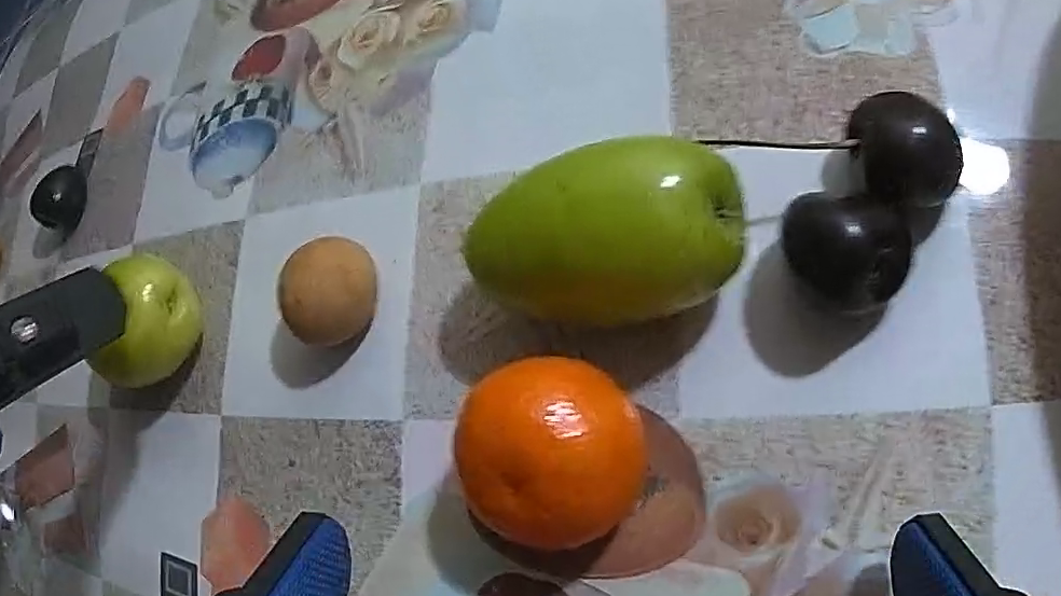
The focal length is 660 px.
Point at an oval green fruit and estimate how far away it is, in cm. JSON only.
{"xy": [621, 231], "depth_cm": 11.5}
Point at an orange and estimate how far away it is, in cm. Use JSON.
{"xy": [550, 455], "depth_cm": 11.0}
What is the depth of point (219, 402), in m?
0.17
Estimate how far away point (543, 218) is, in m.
0.12
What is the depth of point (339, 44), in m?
0.18
